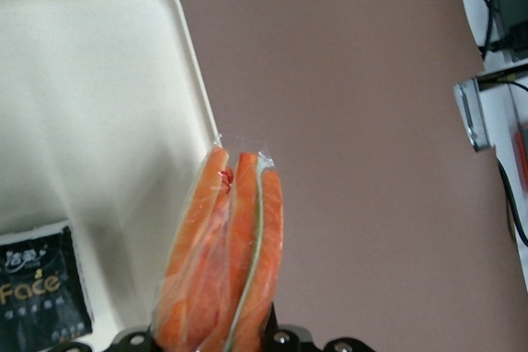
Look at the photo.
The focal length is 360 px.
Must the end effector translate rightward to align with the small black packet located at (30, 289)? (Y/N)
N

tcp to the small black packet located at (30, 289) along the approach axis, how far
It's 5 centimeters.

